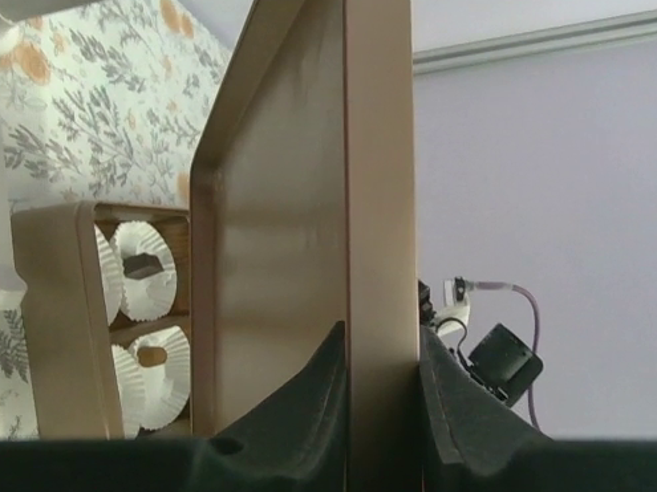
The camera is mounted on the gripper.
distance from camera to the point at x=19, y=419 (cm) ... 39.2
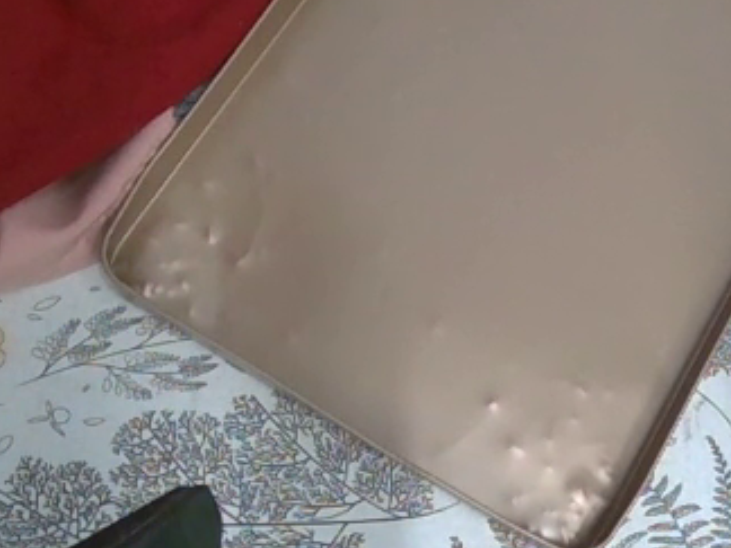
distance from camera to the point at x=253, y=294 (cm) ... 35.4
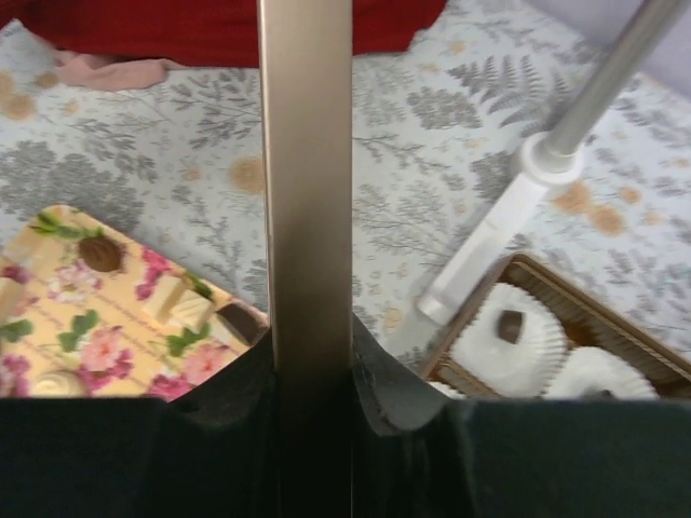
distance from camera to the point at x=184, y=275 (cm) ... 36.6
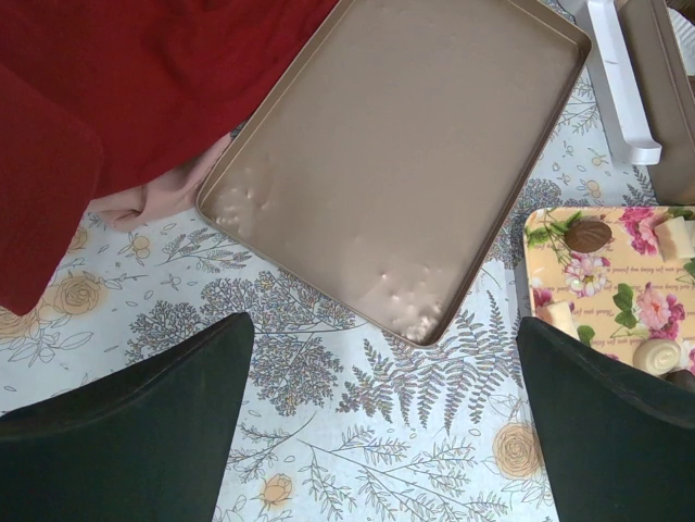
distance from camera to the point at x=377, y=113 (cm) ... 37.8
